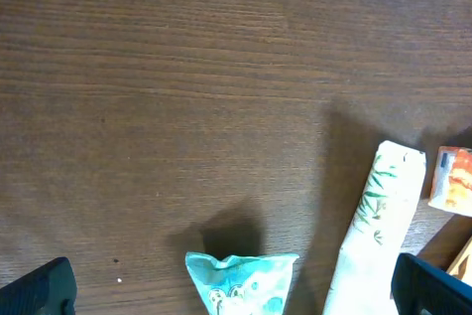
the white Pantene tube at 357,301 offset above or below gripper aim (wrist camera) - down by 137 millimeters
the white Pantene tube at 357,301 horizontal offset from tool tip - right by 96 millimeters
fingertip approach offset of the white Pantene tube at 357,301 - 106 millimeters
